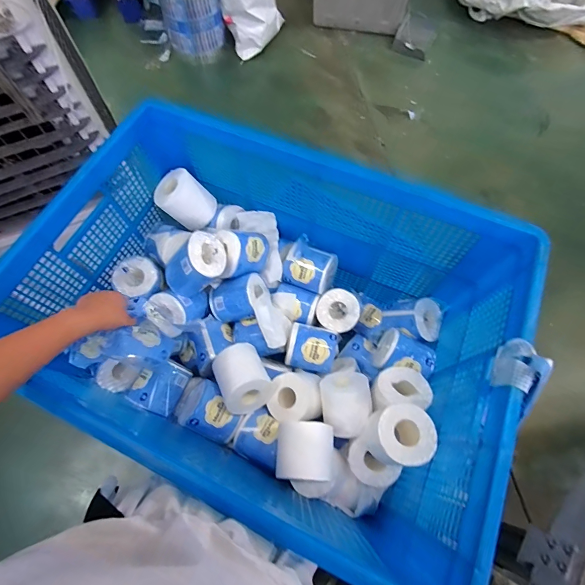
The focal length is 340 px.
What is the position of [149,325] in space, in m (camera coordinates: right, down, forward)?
(-0.276, 0.063, 0.654)

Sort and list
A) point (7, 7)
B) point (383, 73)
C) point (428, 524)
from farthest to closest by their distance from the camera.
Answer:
point (383, 73) → point (7, 7) → point (428, 524)

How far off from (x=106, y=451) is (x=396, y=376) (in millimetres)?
1322

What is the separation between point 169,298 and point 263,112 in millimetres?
1941

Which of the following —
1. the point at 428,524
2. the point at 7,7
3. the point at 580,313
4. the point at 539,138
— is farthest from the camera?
the point at 539,138

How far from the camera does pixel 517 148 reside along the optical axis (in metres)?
2.006

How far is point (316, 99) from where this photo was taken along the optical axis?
7.242 ft

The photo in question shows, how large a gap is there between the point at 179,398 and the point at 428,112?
2106 millimetres

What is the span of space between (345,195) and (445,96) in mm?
1919

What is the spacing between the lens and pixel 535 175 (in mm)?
1933

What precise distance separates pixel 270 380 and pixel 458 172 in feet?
5.746

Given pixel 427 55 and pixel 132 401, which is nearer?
pixel 132 401

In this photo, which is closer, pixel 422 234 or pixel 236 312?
pixel 422 234

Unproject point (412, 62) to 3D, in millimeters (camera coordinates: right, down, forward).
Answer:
(801, -1537, 2292)

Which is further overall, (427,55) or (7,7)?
(427,55)

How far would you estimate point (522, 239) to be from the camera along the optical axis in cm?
58.4

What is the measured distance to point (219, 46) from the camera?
7.588 feet

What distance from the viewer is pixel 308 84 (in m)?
2.241

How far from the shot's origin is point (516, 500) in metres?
1.291

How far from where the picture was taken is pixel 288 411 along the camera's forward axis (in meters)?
0.735

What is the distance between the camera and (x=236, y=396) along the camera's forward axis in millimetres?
700

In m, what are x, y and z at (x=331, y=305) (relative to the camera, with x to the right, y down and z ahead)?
(0.092, 0.030, 0.828)

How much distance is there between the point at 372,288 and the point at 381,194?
35.8 cm
